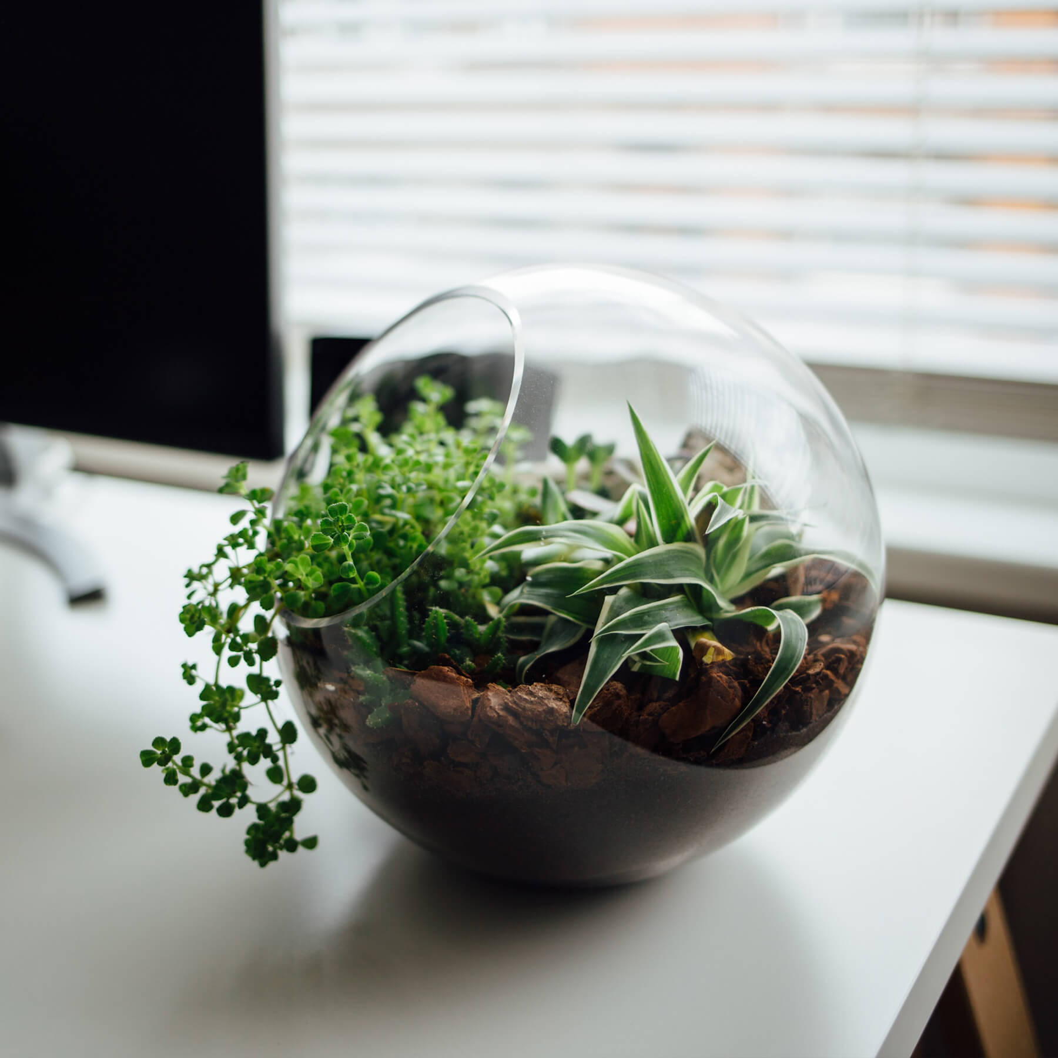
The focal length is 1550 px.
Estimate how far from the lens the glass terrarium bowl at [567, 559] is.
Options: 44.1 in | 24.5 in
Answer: 24.5 in
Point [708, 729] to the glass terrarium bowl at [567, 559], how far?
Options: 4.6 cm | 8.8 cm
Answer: 8.8 cm
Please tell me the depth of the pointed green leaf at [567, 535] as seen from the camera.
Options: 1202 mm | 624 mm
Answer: 624 mm
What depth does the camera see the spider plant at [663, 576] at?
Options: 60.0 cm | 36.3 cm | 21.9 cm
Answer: 60.0 cm
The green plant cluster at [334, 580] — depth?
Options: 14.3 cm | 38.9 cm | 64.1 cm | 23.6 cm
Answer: 64.1 cm
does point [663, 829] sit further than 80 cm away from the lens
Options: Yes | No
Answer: No
